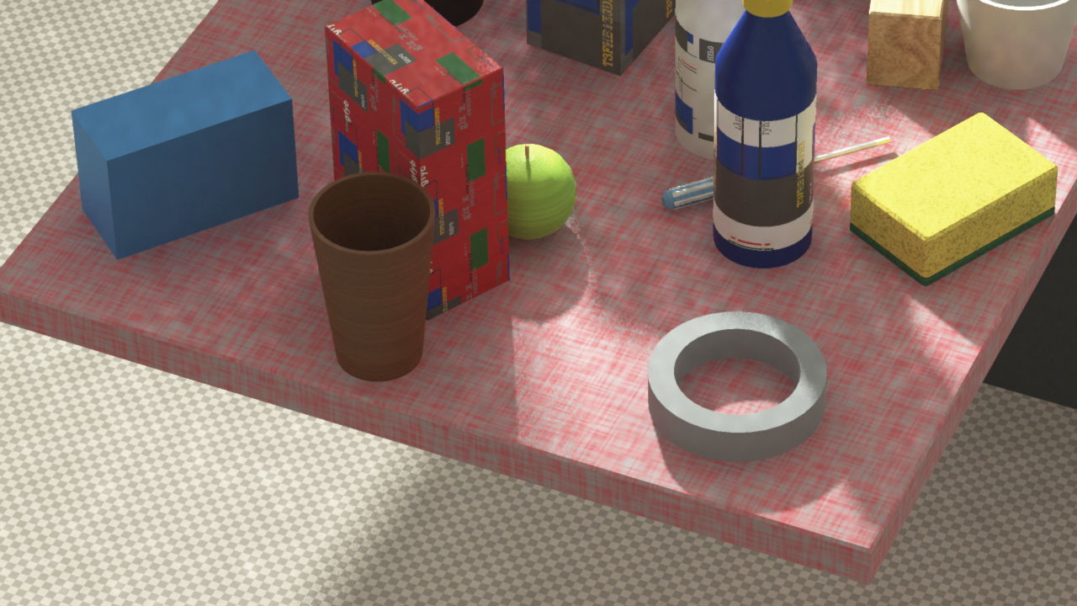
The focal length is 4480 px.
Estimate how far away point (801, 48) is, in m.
2.701
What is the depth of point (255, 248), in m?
2.812
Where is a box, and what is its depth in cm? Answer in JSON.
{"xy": [427, 133], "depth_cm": 266.2}
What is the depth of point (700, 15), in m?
2.797
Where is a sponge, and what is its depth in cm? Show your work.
Location: (953, 199)
Opposite edges: (870, 245), (1035, 151)
Size in pixels = √((1035 − 870)² + (245 − 151)²) = 190 px
True size ≈ 12.0 cm
Distance from the camera = focal length × true size / size in pixels = 4480 × 12.0 / 190 = 282.9 cm
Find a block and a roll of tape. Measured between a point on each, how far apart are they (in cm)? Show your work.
Block: at (186, 154), depth ≈ 278.0 cm
Roll of tape: at (739, 428), depth ≈ 264.6 cm
Offset across the image ≈ 37.6 cm
Depth offset = 278.0 − 264.6 = 13.4 cm
Distance = √(offset across the image² + depth offset²) = √(37.6² + 13.4²) = 39.9 cm
